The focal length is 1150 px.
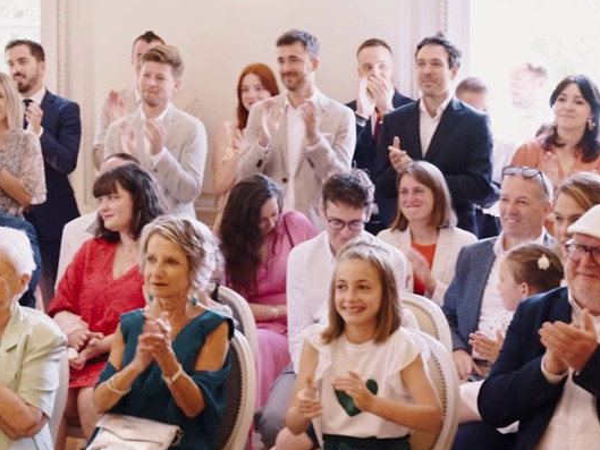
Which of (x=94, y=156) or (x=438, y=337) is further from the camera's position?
(x=94, y=156)

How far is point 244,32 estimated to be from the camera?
22.0 feet

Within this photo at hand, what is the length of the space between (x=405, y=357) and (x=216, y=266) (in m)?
0.82

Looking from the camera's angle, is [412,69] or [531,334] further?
[412,69]

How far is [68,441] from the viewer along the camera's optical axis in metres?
5.04

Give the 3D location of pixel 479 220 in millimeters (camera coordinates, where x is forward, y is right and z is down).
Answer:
(5555, 865, -22)

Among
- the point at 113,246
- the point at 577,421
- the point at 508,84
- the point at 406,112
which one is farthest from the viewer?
the point at 508,84

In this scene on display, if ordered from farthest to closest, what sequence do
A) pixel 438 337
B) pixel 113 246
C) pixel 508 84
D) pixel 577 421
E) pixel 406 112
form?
pixel 508 84 > pixel 406 112 > pixel 113 246 > pixel 438 337 > pixel 577 421

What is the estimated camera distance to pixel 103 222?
13.8 ft

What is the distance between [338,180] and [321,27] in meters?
2.56

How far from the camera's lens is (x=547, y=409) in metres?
2.98

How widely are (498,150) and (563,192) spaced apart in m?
2.12

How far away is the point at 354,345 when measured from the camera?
3.23 m

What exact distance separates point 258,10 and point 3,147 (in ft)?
6.10

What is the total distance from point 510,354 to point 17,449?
54.2 inches

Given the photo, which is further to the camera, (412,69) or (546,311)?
(412,69)

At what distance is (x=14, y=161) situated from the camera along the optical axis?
5.50m

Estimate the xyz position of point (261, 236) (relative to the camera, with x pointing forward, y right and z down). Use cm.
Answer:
(456, -15, 5)

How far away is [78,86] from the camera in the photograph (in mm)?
6952

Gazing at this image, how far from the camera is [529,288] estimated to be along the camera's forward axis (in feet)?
12.0

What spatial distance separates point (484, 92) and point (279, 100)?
3.85 feet

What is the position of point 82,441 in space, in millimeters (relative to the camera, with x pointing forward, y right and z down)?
(4881, -931, 926)

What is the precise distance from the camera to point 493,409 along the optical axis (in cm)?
302
